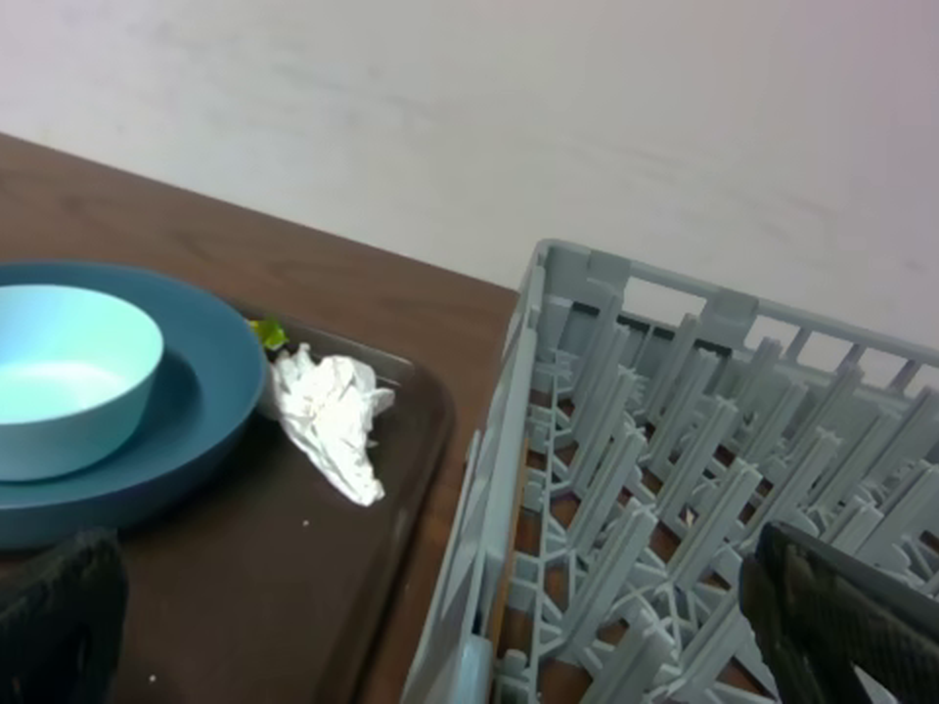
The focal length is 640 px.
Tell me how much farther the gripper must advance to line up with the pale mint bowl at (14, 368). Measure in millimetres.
234 millimetres
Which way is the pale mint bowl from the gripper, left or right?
left
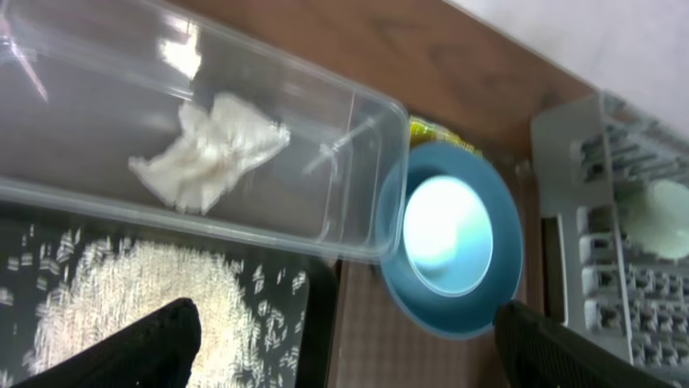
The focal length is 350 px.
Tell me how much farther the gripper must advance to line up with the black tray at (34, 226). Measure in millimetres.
138 millimetres
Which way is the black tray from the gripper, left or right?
left
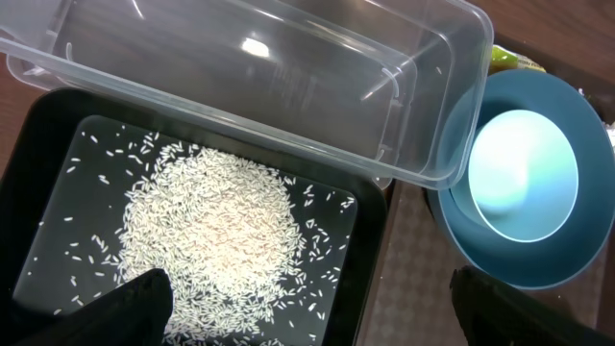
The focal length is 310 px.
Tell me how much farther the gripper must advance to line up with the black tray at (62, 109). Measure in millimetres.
160 millimetres
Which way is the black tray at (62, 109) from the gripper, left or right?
left
